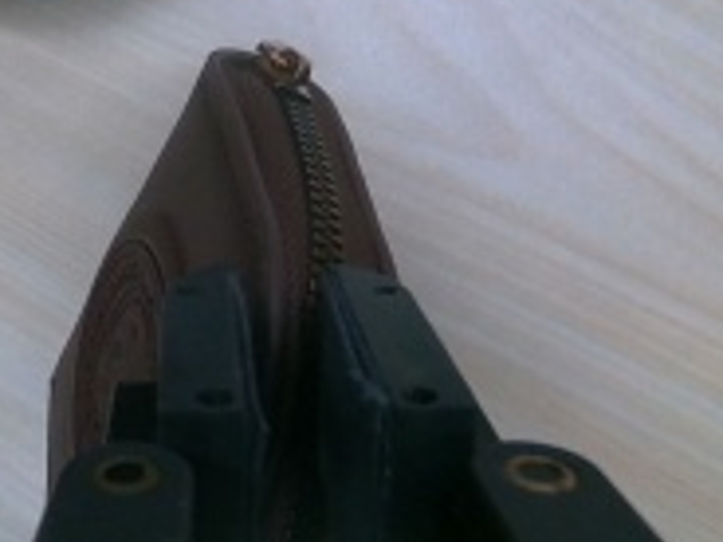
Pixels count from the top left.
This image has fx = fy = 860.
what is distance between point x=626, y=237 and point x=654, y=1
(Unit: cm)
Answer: 5.8 cm
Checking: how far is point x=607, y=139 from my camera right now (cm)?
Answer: 23.1 cm
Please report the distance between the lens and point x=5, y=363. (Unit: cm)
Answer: 23.5 cm
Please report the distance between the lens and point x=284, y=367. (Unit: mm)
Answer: 124 mm
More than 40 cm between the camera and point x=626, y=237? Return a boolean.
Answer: False
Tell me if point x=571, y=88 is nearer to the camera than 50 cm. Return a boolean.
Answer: True
